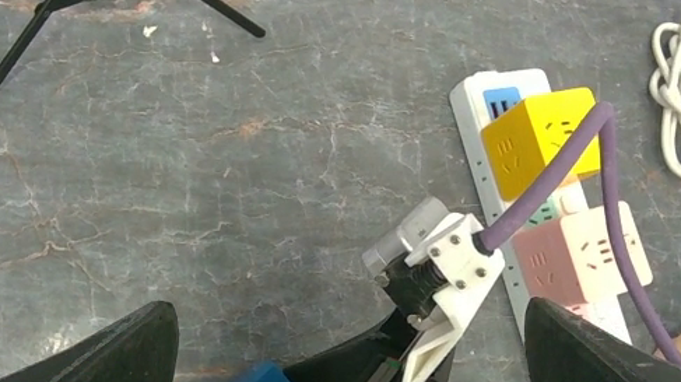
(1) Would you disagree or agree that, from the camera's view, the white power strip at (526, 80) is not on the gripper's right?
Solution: disagree
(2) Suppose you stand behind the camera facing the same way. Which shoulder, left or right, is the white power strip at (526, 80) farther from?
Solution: left
